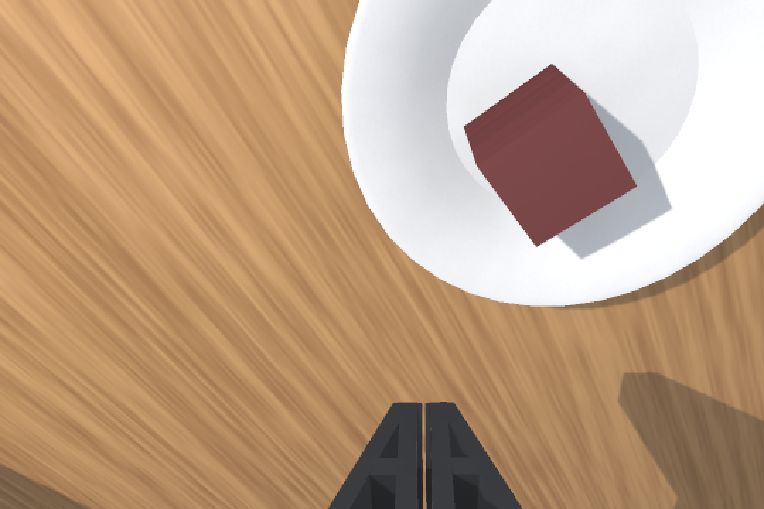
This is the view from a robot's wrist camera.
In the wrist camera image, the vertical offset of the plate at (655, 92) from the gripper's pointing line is 4.8 centimetres up.
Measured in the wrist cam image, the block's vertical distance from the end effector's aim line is 3.9 centimetres up.
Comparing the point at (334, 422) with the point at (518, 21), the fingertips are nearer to the point at (518, 21).
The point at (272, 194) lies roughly 11.0 centimetres from the fingertips.
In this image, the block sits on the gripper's right.
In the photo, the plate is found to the right of the gripper.
